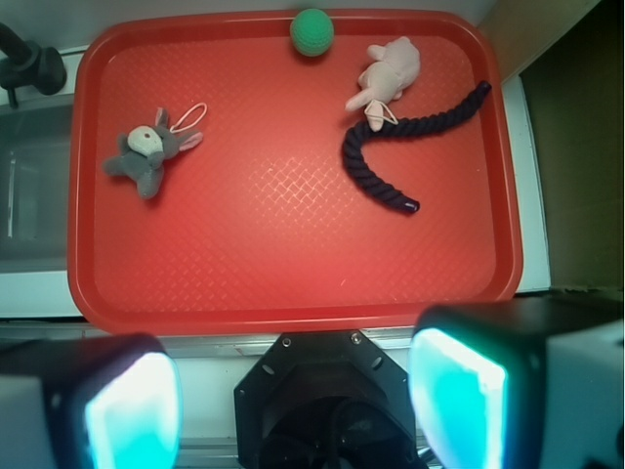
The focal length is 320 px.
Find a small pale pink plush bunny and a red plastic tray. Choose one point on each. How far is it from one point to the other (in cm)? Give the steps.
Small pale pink plush bunny: pixel (389, 73), depth ≈ 27.8 cm
Red plastic tray: pixel (293, 292), depth ≈ 29.2 cm
Difference across the image ≈ 21.1 cm
Depth difference = 29.2 - 27.8 = 1.4 cm
Straight-line distance = √(difference across the image² + depth difference²) = √(21.1² + 1.4²) = 21.1 cm
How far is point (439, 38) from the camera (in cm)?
31.4
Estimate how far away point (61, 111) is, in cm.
30.8
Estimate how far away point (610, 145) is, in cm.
22.9
